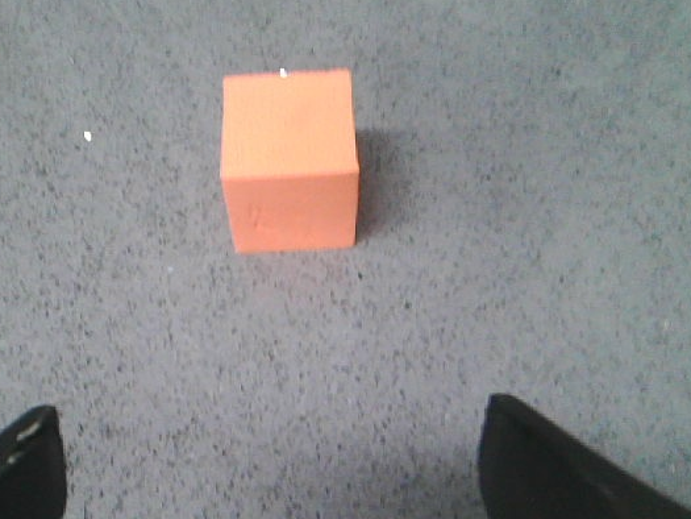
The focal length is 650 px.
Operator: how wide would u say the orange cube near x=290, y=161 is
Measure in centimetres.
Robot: 5.8 centimetres
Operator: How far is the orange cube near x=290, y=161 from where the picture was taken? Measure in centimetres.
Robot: 27.8 centimetres
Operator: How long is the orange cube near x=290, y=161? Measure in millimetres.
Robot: 84 millimetres
